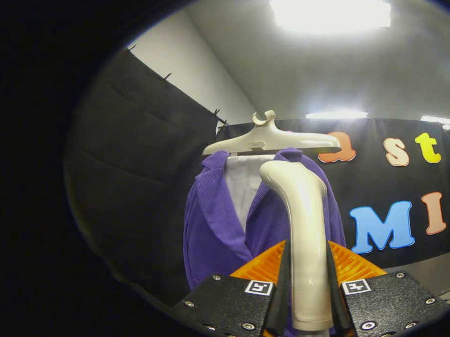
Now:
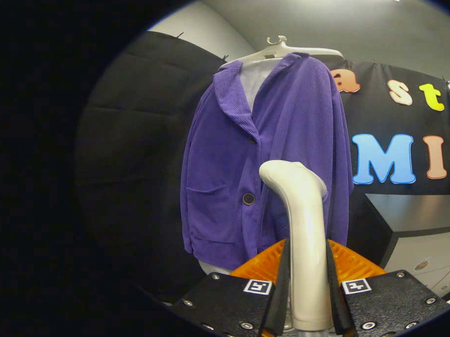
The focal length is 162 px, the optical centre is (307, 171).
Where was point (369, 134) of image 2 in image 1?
[367, 206]
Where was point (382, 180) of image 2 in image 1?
[381, 247]
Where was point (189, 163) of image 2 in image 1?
[190, 268]
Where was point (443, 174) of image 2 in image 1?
[442, 227]
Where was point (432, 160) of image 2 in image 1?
[431, 217]
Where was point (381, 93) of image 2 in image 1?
[377, 156]
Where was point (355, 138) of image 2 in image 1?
[353, 212]
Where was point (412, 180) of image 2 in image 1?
[411, 242]
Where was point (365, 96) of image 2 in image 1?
[361, 162]
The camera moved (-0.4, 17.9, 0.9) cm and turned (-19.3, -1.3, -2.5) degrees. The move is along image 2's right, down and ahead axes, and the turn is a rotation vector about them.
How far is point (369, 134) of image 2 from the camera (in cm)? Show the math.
Same point in image 1: (367, 206)
Lens distortion: too large to triangulate
Depth by eye ≈ 82.8 cm
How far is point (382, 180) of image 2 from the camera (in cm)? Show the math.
Same point in image 1: (381, 247)
Lens distortion: too large to triangulate
Depth by eye ≈ 79.7 cm
